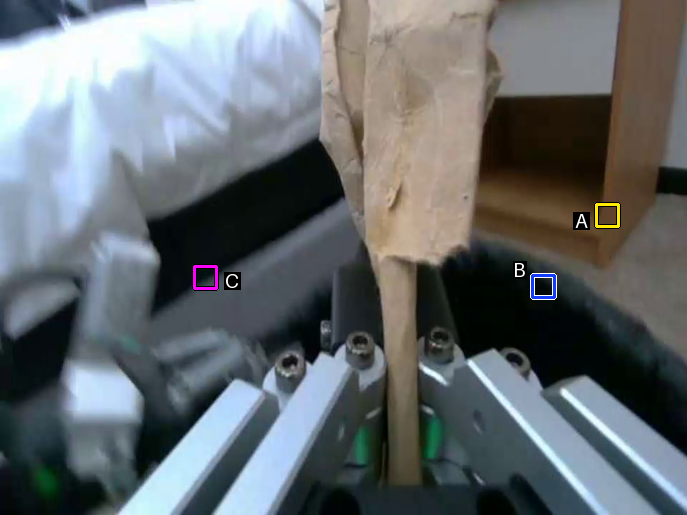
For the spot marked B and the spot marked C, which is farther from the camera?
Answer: spot marked C
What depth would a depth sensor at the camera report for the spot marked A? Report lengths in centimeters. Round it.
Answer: 70
